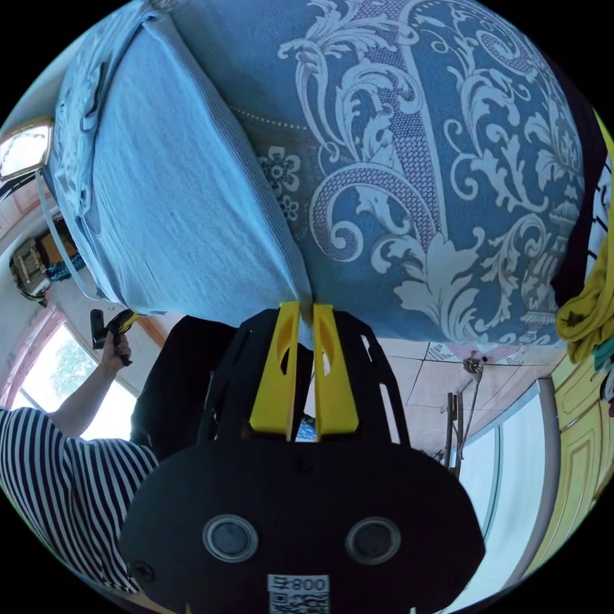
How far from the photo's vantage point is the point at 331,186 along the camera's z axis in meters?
0.136

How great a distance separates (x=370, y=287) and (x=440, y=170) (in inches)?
4.48

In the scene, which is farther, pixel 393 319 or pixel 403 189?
pixel 393 319

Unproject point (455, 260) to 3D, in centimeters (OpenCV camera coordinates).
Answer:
(11.6, -3.7, 12.9)

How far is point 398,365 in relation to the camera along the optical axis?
50.12 inches

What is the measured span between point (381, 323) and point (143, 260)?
1.389ft

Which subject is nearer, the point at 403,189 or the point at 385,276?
the point at 403,189

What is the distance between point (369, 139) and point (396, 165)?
0.026 meters

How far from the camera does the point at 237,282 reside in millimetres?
238

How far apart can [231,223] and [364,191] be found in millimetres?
133

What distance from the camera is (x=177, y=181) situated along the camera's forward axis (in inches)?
6.88

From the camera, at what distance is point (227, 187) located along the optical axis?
161mm

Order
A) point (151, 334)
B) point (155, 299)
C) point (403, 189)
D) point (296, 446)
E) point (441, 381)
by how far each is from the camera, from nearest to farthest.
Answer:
1. point (296, 446)
2. point (403, 189)
3. point (155, 299)
4. point (441, 381)
5. point (151, 334)

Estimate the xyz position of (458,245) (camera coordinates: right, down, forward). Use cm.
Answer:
(11.5, -4.7, 12.1)

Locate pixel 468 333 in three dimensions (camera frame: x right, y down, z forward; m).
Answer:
(0.163, 0.026, 0.160)

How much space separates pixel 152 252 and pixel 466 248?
0.425 m

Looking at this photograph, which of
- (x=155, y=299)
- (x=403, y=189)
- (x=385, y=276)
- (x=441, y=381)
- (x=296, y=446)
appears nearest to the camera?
(x=296, y=446)

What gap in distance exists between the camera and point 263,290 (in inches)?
9.01

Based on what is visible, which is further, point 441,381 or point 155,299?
point 441,381

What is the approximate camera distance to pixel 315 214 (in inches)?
6.14

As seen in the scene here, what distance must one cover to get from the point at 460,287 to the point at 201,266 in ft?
0.979

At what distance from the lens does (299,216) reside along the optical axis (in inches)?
6.39

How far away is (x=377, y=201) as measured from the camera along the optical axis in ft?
0.426
